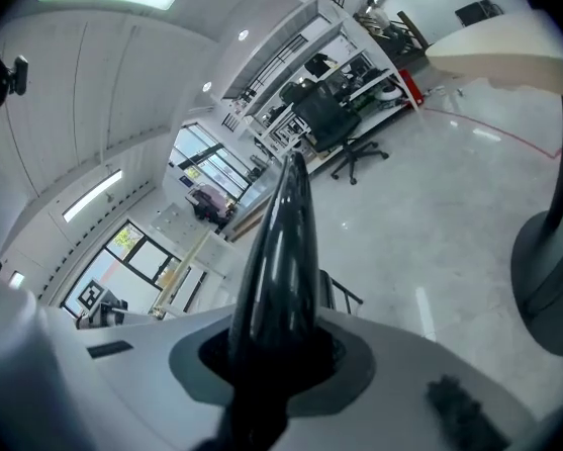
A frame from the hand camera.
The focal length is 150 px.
Query: Distance to pixel 242,149 exceeds distance to pixel 165,268 by how much? Use cm. A rough figure will do.
Result: 445
Query: Distance to pixel 137,238 exceeds distance to pixel 335,129 by how much? Use cm. A rough figure will do.
Result: 159
Query: Distance to pixel 337,228 exceeds distance to pixel 410,306 by how much? Use cm. A rough figure will do.
Result: 73
